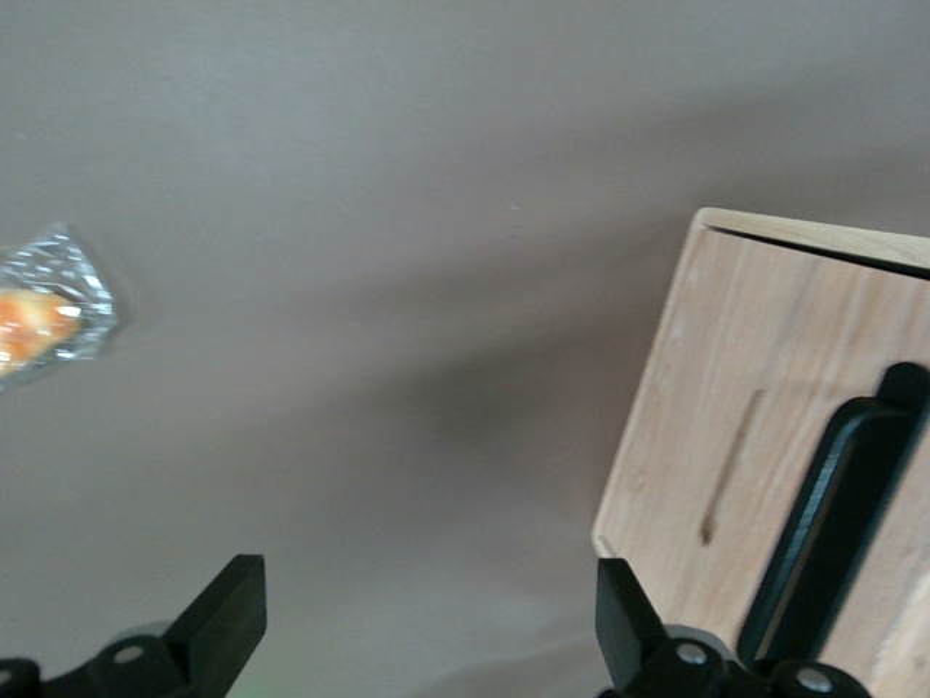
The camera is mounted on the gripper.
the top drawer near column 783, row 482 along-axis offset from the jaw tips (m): 0.170
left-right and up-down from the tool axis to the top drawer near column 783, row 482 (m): 0.204 right, 0.053 down
